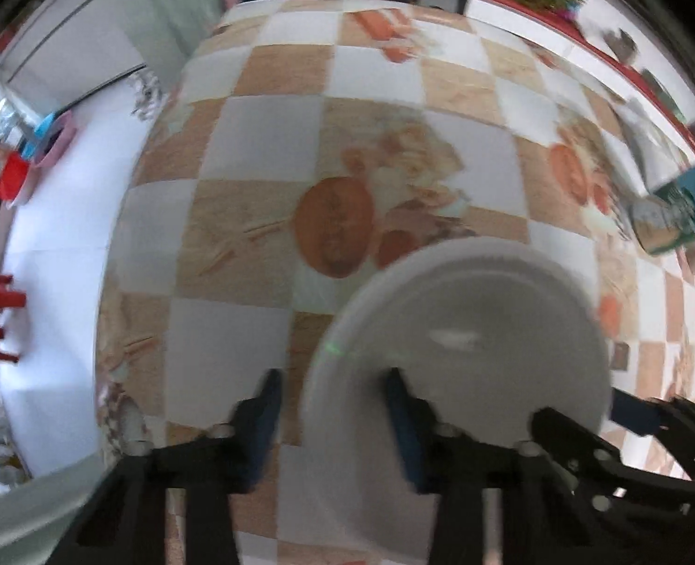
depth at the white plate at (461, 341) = 12.6 centimetres
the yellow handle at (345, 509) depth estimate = not in this picture
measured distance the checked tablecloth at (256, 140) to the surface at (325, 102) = 5.0 centimetres
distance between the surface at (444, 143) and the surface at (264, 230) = 11.5 centimetres
